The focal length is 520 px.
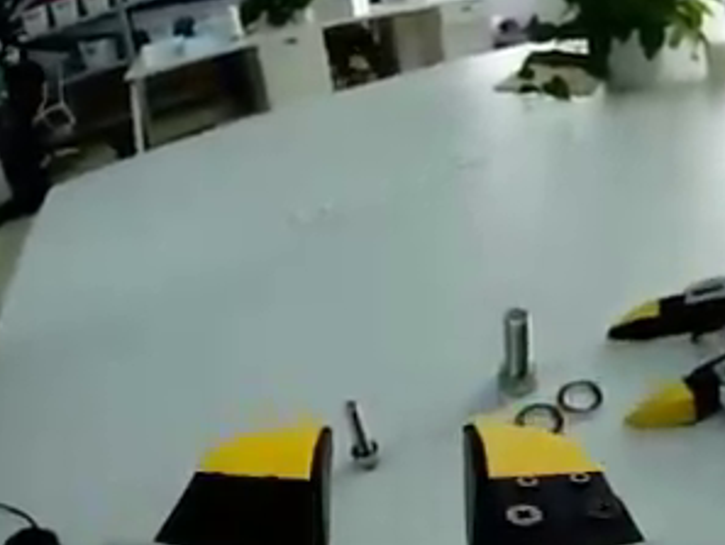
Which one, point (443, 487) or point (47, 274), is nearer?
point (443, 487)

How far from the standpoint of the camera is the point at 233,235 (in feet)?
2.18

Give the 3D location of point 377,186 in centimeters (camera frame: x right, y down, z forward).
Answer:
(2.0, -11.8, 71.2)

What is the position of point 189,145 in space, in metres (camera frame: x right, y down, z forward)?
(-0.387, -0.271, 1.076)

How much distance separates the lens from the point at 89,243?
73.0 cm

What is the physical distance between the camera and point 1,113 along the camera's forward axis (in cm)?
296.0

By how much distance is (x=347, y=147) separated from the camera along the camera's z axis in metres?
0.86

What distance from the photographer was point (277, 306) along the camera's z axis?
51.6 cm

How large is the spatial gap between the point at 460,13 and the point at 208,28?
1.66m

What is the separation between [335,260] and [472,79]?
2.480 feet

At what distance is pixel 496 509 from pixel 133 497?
1.145ft

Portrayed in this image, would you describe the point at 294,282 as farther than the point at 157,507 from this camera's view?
Yes

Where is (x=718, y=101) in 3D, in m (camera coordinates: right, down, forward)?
(0.676, -0.301, 0.770)

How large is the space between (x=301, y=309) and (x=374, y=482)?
0.22 meters

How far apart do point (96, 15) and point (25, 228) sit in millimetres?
2301

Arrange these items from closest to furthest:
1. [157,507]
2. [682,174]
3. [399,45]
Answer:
[157,507] < [682,174] < [399,45]

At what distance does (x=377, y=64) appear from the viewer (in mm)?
3805

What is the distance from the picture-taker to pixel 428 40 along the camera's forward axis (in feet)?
10.49

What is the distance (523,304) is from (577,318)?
2.06 inches

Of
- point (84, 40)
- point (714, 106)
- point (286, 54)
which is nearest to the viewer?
point (714, 106)

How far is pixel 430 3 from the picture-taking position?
2.96 m

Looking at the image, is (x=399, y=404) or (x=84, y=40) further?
(x=84, y=40)

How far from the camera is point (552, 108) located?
2.830ft
